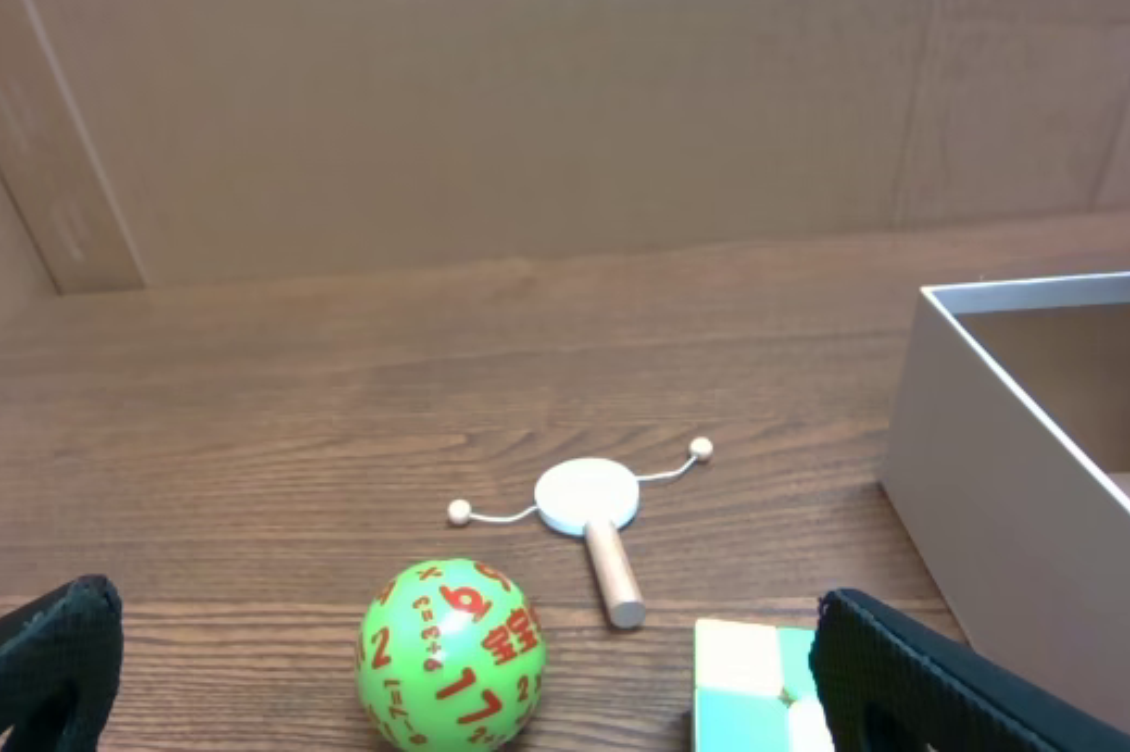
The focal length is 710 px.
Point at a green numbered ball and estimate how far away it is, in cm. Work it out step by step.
Pixel: (450, 644)
Edges: (357, 655), (546, 655)
Apparent span = 546 - 357 = 189 px
Physical span ≈ 6.2 cm
Distance = focal length × physical span / apparent span = 710 × 6.2 / 189 = 23.3 cm
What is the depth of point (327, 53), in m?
0.537
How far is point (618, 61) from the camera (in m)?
0.522
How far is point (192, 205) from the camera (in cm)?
61.8
